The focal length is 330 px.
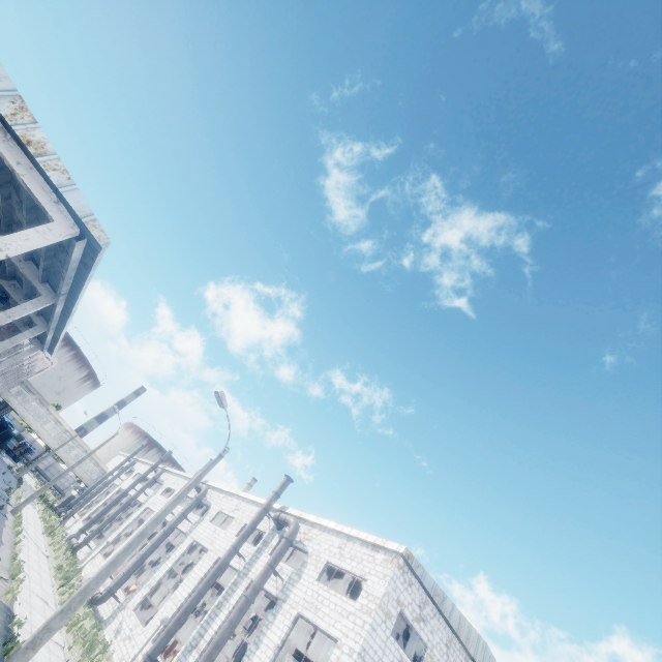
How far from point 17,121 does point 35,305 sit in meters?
7.88

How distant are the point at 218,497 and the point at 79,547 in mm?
17013

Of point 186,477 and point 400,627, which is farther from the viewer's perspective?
point 186,477

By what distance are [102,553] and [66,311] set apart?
3144 cm

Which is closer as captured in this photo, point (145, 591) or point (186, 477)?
point (145, 591)

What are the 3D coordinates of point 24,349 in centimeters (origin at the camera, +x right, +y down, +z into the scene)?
(-2454, 145, 2648)

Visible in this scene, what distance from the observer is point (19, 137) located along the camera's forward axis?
790 cm

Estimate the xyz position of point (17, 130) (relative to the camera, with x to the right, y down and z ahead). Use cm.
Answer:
(-749, -478, 790)

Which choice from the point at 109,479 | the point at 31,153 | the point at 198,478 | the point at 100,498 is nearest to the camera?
the point at 31,153

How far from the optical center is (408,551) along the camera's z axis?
15.8m

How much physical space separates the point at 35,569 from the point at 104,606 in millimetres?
6707

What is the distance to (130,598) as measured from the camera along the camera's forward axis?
2358 centimetres

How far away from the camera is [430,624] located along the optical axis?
16375 mm

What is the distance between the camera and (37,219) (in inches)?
419

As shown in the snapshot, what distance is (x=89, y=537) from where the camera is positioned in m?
33.6

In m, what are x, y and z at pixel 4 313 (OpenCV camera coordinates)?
(-12.39, -0.65, 12.56)

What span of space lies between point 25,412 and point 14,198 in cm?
5524

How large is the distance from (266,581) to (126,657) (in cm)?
1021

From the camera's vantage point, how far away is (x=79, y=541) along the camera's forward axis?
36.8 metres

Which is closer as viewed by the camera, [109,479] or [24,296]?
[24,296]

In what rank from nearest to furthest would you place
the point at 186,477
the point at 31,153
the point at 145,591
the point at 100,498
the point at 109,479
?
the point at 31,153 → the point at 145,591 → the point at 186,477 → the point at 100,498 → the point at 109,479

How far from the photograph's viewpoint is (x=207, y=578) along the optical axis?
63.8 ft

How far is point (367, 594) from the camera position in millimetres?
15039
